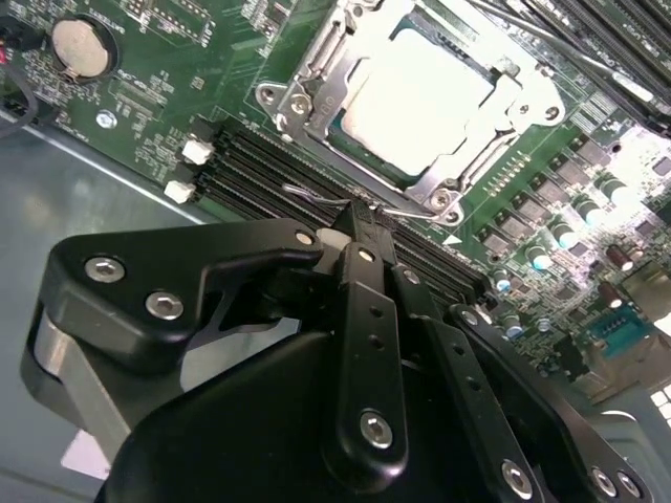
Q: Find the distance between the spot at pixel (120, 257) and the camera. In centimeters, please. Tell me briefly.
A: Around 7.5 cm.
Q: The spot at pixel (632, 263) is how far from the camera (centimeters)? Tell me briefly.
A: The spot at pixel (632, 263) sits about 18.0 cm away.
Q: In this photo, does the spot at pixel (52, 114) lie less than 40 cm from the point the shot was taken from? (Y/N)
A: Y
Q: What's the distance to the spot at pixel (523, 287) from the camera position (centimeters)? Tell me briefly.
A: Roughly 20.4 cm from the viewpoint.
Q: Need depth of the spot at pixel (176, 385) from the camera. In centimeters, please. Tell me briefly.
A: 7.0 cm or so.
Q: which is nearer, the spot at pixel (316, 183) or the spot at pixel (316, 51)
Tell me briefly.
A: The spot at pixel (316, 51), I think.
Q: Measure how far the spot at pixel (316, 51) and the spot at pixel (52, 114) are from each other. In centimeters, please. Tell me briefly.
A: It's about 11.2 cm.
